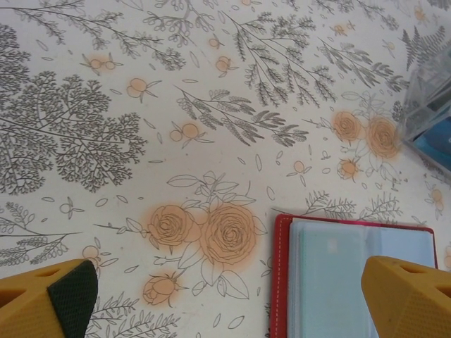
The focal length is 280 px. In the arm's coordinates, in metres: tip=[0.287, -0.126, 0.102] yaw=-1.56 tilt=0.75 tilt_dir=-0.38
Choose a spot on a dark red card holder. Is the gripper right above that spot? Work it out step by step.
Dark red card holder: pixel (279, 288)
Spot straight below the gripper: (180, 256)
Error right in the image ≈ 0.067 m
Error up in the image ≈ -0.023 m
Image right, in the arm's axes = (cos(yaw), sin(yaw)) = (cos(-1.56), sin(-1.56)) = (0.011, -1.000)
Image up, in the arm's axes = (-sin(yaw), cos(yaw)) = (1.000, 0.011)
Move = error right × image right + error up × image up = 0.067 × (0.011, -1.000) + (-0.023) × (1.000, 0.011) = (-0.022, -0.067) m
New position = tip + move = (0.287, -0.126) + (-0.022, -0.067) = (0.265, -0.193) m
Distance to move = √((-0.022)² + (-0.067)²) = 0.071 m
Lined up (within 0.02 m)? 0.071 ≥ 0.02, so no
